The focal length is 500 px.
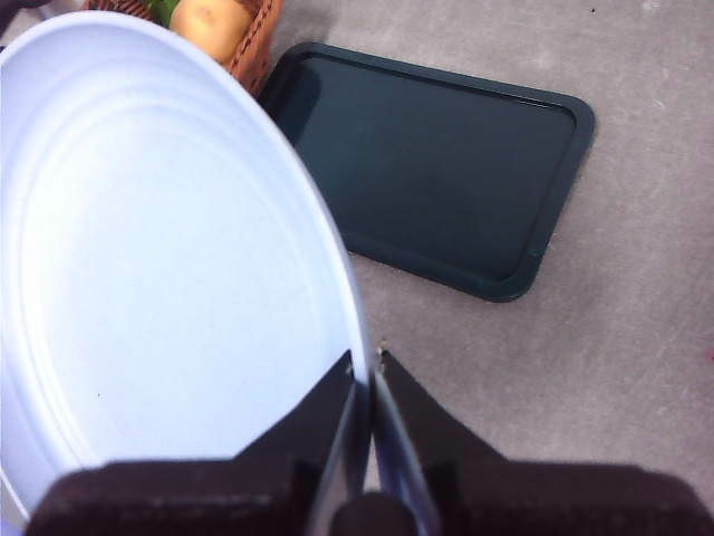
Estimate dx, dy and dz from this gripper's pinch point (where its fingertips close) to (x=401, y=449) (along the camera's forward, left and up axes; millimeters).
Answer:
(-43, -6, -7)

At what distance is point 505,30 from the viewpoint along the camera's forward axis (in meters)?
0.421

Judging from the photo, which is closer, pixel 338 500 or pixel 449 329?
pixel 338 500

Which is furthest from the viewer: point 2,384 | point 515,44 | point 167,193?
point 515,44

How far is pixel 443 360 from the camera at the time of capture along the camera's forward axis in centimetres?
33.7

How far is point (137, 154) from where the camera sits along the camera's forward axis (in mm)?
161

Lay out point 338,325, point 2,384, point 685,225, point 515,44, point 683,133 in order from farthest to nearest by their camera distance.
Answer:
1. point 515,44
2. point 683,133
3. point 685,225
4. point 2,384
5. point 338,325

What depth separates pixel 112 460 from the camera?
0.187 metres

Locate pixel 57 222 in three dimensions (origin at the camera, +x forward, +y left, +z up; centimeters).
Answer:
(18.3, 11.1, 1.6)

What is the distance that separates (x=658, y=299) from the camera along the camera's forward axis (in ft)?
1.049

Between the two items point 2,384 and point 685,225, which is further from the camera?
point 685,225

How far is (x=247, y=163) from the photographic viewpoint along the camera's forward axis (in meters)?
0.142

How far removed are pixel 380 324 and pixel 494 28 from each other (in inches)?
10.57

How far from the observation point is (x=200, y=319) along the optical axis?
16.4cm

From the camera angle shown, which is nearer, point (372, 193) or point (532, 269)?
point (532, 269)

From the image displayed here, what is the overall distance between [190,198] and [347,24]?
1.221ft

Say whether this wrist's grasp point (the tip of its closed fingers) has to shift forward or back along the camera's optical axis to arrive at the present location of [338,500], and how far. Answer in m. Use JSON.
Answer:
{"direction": "back", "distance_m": 0.038}

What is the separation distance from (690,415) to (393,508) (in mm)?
298

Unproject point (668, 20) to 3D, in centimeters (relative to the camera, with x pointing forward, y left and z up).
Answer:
(38.8, -23.4, 19.0)

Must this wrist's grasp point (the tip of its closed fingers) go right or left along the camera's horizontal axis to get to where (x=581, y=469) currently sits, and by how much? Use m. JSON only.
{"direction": "right", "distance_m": 0.025}

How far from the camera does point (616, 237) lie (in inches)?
13.35

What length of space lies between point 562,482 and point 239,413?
125mm

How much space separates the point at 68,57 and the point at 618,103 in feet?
1.176

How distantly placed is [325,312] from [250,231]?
33 mm

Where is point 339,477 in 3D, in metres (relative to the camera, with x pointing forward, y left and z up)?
(0.095, 0.005, -0.040)

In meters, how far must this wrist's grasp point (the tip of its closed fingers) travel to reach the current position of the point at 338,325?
0.013

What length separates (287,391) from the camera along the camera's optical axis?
15.2cm
